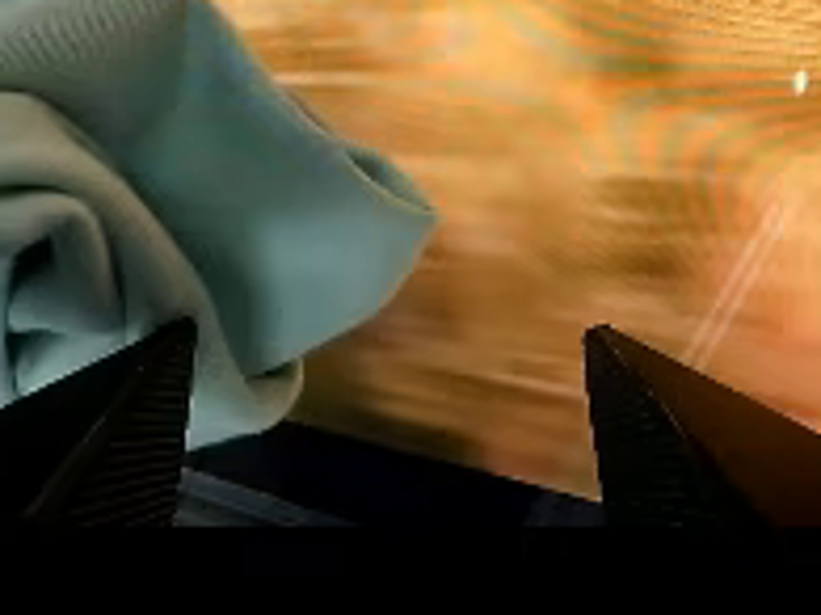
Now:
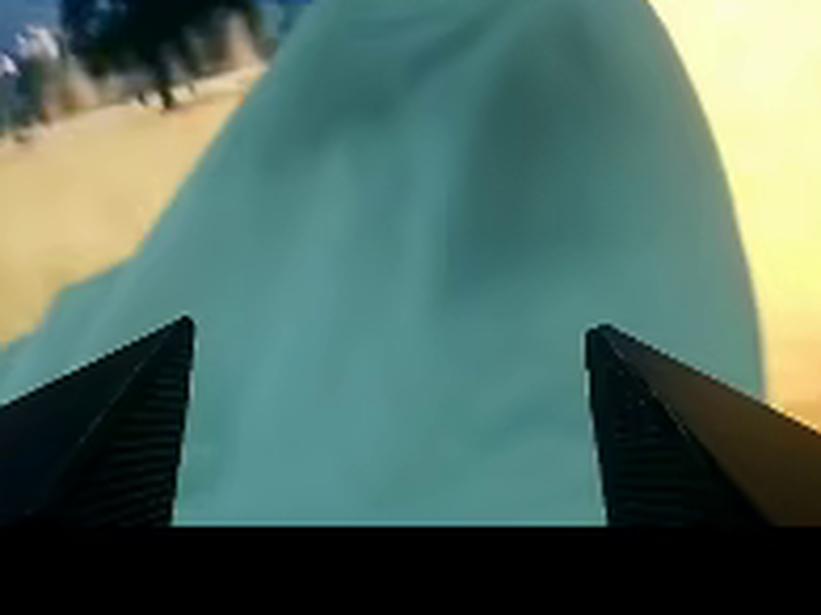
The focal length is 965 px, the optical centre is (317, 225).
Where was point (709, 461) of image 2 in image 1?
on the gripper
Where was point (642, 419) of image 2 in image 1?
on the gripper
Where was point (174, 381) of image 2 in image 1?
on the gripper
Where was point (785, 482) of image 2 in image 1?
on the gripper
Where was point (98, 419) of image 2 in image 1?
on the gripper
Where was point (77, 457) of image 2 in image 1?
on the gripper
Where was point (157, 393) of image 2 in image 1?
on the gripper
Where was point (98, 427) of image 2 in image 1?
on the gripper
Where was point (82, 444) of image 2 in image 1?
on the gripper
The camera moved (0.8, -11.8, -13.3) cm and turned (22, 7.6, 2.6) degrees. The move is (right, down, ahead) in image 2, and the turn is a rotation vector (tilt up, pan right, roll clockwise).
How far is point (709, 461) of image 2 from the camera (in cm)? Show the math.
Same point in image 1: it moves with the camera, so can't triangulate
Depth ≈ 11.9 cm
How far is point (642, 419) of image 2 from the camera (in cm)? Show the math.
Same point in image 1: it moves with the camera, so can't triangulate
Depth ≈ 13.9 cm
